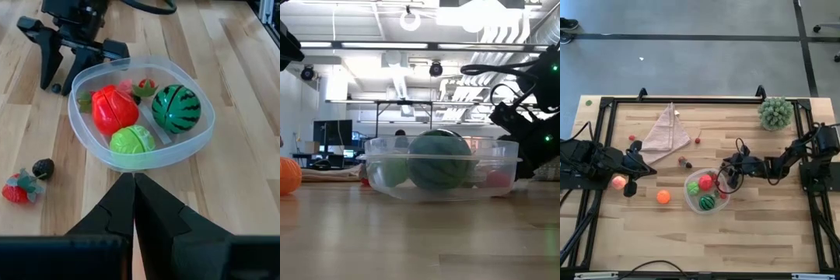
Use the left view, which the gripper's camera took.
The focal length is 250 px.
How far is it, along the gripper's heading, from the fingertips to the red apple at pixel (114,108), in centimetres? ~20.4 centimetres
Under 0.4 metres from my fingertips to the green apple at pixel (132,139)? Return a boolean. True
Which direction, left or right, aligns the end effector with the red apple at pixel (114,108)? Left
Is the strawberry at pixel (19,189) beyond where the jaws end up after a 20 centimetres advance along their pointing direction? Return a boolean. False
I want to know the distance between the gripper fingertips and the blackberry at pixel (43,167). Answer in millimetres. ~207 millimetres
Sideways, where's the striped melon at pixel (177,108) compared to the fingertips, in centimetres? 6.3 centimetres right
